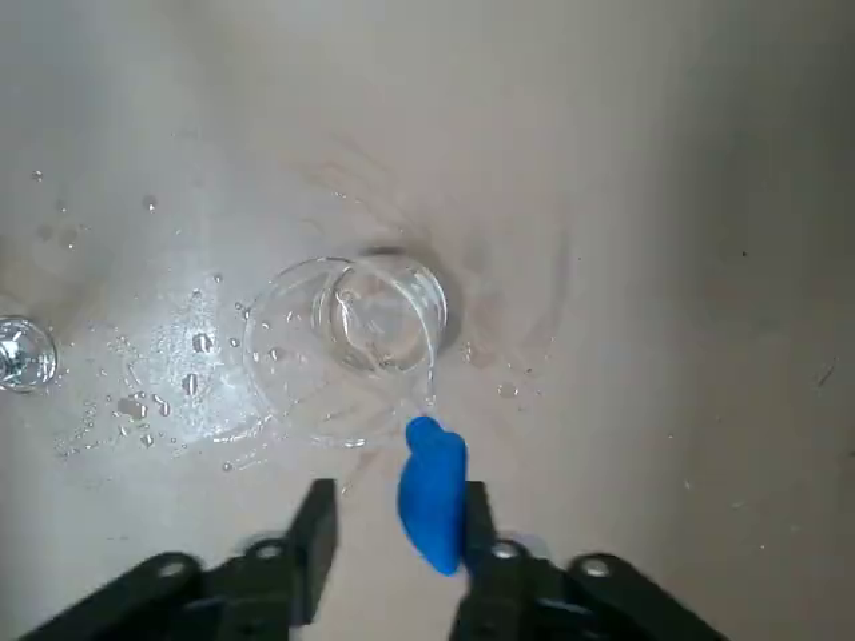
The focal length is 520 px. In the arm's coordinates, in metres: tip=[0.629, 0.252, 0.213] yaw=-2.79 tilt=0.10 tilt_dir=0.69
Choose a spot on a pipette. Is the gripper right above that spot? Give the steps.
Pipette: pixel (432, 490)
Going straight down, the gripper lands at: (400, 503)
Offset right in the picture ~ 0.011 m
Offset up in the picture ~ 0.013 m
Picture right, in the arm's axes = (cos(yaw), sin(yaw)) = (cos(-2.79), sin(-2.79)) = (-0.939, -0.344)
Picture up, in the arm's axes = (-sin(yaw), cos(yaw)) = (0.344, -0.939)
Move = offset right * picture right + offset up * picture up = 0.011 * (-0.939, -0.344) + 0.013 * (0.344, -0.939) = (-0.006, -0.016) m
New position = tip + move = (0.629, 0.252) + (-0.006, -0.016) = (0.623, 0.236) m
Distance to move = sqrt((-0.006)**2 + (-0.016)**2) = 0.017 m
Lined up (within 0.02 m)? 0.017 < 0.02, so yes
